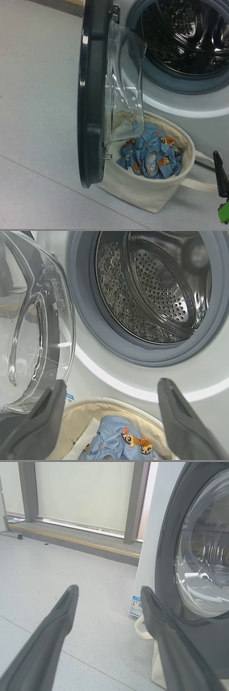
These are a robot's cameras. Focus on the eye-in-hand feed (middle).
Question: does the camera sit more than 0.4 m from pixel (132, 384)
a. Yes
b. No
Answer: a

Question: From the camera, how far is pixel (129, 247)?
a. 0.753 m
b. 2.369 m
c. 0.424 m
d. 1.335 m
Answer: a

Question: How far is pixel (140, 395) away from pixel (129, 247)?
a. 0.944 m
b. 1.859 m
c. 0.480 m
d. 0.244 m
Answer: c

Question: how far away is pixel (132, 384) from pixel (142, 357)
a. 0.084 m
b. 0.050 m
Answer: a

Question: I want to know how far pixel (81, 234) is from the camera.
a. 0.461 m
b. 0.305 m
Answer: a

